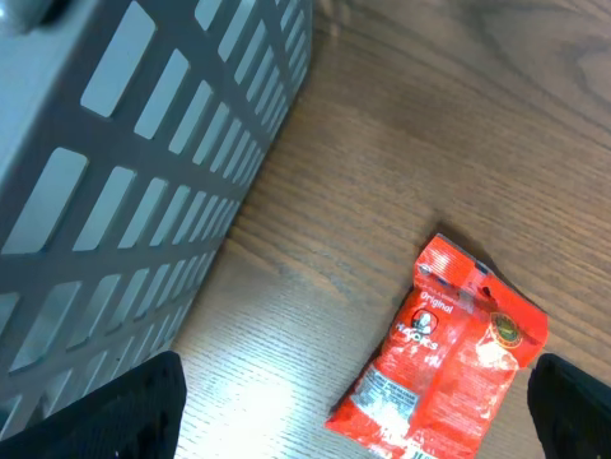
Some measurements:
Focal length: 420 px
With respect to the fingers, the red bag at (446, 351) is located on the right.
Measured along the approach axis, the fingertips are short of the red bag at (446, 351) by 15 cm.
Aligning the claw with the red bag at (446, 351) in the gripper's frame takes 7 cm to the right and 13 cm down.
